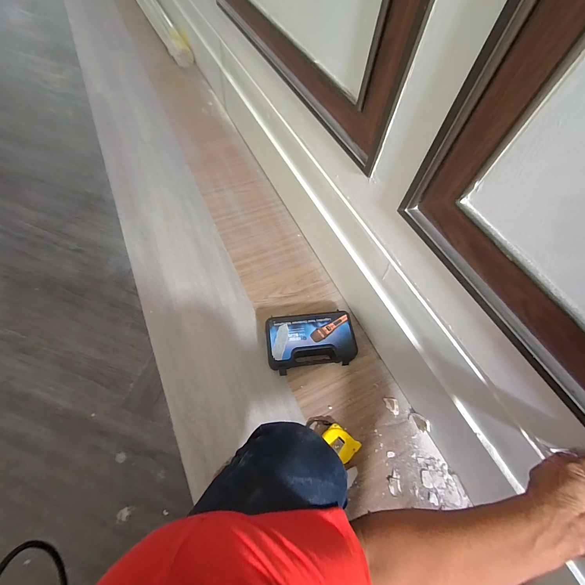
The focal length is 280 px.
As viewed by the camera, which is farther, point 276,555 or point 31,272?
point 31,272

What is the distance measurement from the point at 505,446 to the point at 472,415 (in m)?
0.067

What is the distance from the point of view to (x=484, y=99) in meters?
0.348

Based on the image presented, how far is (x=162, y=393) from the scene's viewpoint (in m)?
0.721

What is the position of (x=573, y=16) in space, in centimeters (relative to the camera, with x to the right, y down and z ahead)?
(26.5, -26.0, 26.0)

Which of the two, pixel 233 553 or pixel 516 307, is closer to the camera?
pixel 233 553

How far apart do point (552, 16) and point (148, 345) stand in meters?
0.928

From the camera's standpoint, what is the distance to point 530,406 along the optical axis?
43.4 cm

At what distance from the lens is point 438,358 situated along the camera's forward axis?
0.586 meters

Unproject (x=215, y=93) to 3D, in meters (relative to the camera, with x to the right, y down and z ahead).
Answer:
(-0.387, -0.995, 1.380)

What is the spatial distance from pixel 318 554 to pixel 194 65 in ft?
6.589

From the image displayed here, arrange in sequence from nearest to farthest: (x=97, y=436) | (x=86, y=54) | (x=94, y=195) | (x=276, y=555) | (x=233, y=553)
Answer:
(x=233, y=553) < (x=276, y=555) < (x=97, y=436) < (x=94, y=195) < (x=86, y=54)

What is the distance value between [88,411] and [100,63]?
1741mm

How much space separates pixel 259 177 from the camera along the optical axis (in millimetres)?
1127

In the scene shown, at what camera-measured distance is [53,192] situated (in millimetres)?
1013

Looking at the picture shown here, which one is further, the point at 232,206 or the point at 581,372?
the point at 232,206

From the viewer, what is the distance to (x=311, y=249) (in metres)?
0.968

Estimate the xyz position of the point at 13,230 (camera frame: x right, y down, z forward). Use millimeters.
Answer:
(-925, -207, 913)

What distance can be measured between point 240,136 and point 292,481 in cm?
130.5

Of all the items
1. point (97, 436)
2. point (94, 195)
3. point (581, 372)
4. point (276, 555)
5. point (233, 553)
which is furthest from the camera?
point (94, 195)

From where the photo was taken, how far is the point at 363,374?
30.19 inches

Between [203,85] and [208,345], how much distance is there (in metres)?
1.398

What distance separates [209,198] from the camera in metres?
1.035
